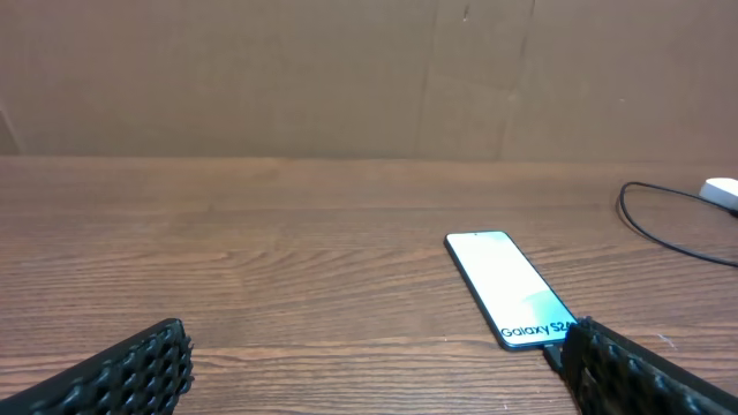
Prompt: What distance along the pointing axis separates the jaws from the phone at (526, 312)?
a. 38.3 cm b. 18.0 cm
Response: b.

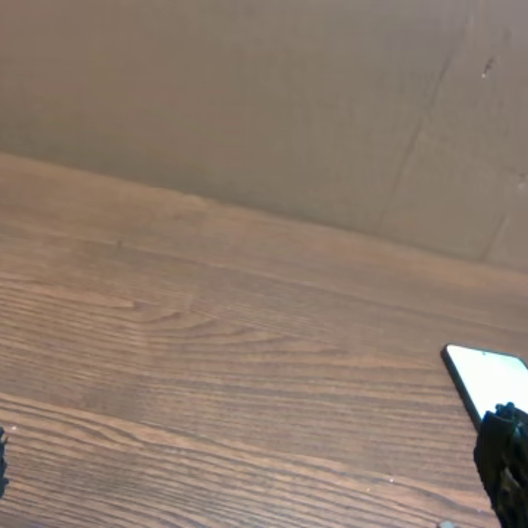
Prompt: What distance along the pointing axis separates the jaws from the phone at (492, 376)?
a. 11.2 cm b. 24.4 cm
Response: b.

